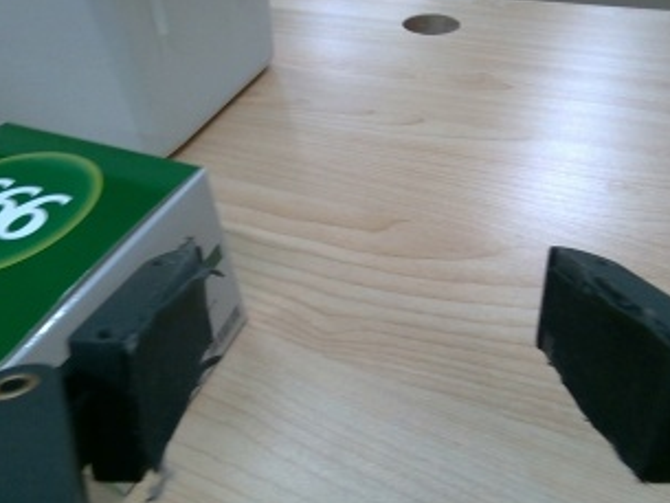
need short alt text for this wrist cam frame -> Open black gripper over a wood-grain table beside a green-topped box
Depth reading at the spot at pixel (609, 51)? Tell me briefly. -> 14.2 in.
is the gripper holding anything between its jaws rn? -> No, nothing between them.
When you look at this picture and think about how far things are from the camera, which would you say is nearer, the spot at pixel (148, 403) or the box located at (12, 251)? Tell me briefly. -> Closer: the spot at pixel (148, 403)
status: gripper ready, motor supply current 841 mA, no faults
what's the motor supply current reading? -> The motor supply current is 841 mA.
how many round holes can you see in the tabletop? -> There's one round hole in the tabletop.
